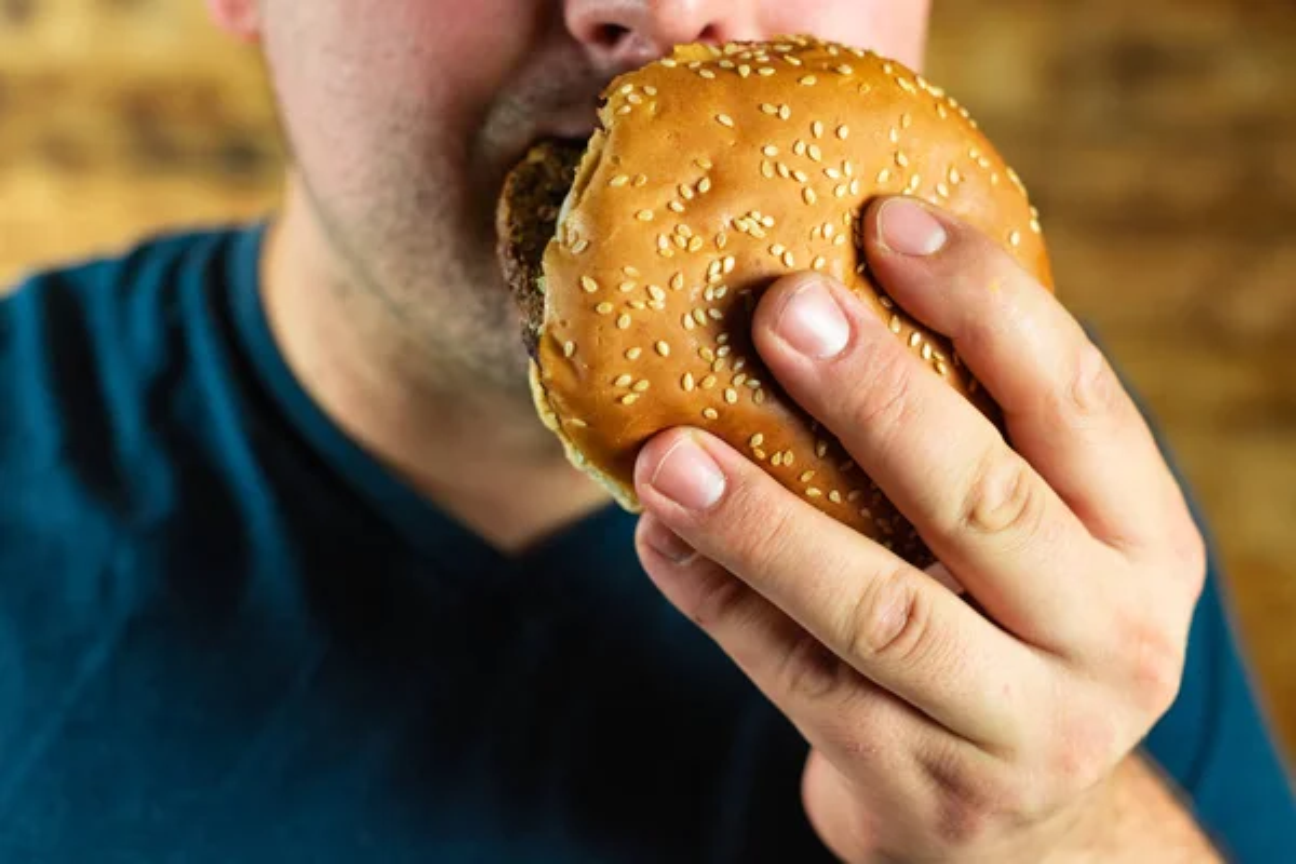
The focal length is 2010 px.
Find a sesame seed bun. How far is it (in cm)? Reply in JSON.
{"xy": [726, 236], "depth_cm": 42.3}
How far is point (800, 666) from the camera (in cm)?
45.3
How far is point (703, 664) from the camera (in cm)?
58.5
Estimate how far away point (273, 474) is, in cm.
60.5
